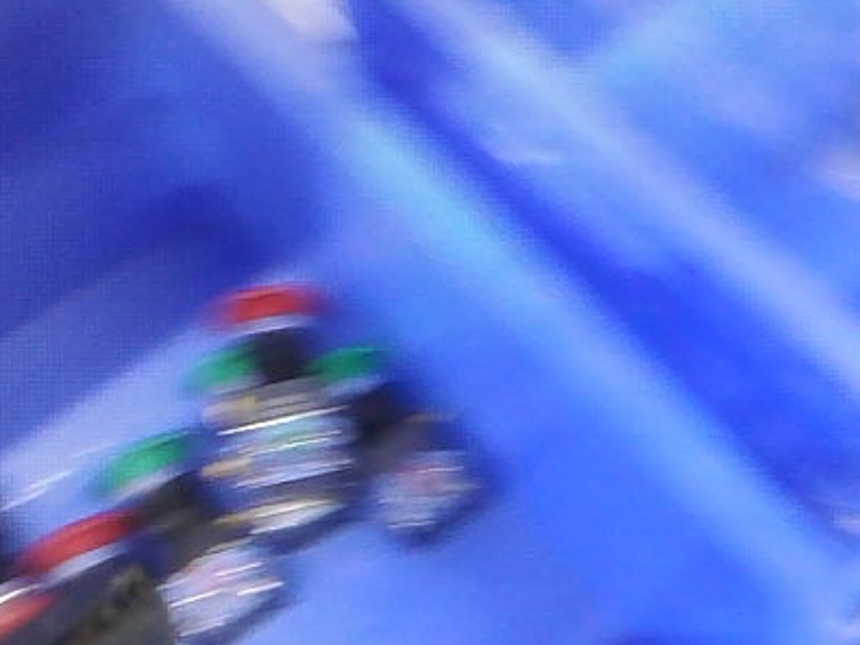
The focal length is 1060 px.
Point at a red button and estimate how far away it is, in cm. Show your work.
Location: (92, 534)
Opposite edges: (23, 564), (131, 517)
Apparent span = √((131 − 23)² + (564 − 517)²) = 118 px
Actual span ≈ 4.2 cm
Distance from the camera = focal length × actual span / apparent span = 1060 × 4.2 / 118 = 37.7 cm
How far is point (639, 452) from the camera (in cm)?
27.2
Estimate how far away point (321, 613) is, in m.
0.407
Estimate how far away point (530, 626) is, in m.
0.405
